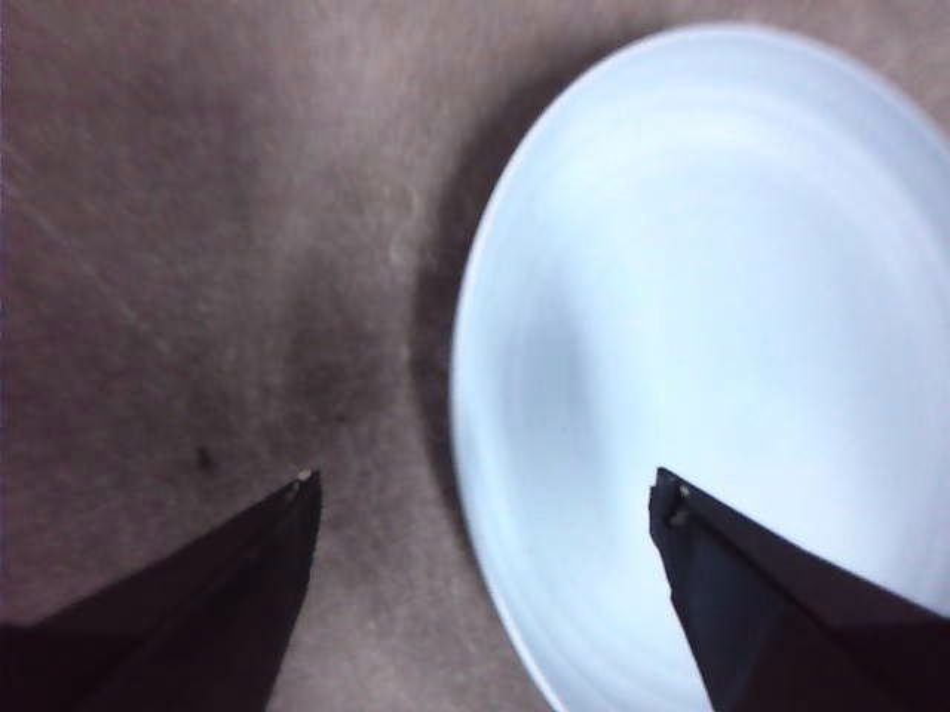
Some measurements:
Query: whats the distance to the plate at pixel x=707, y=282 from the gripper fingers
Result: Around 103 mm, I'd say.
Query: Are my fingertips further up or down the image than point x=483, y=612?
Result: The fingertips are further up in the image.
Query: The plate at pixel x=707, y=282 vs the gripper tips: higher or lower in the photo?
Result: In the photo, the plate at pixel x=707, y=282 appears higher than the gripper tips.
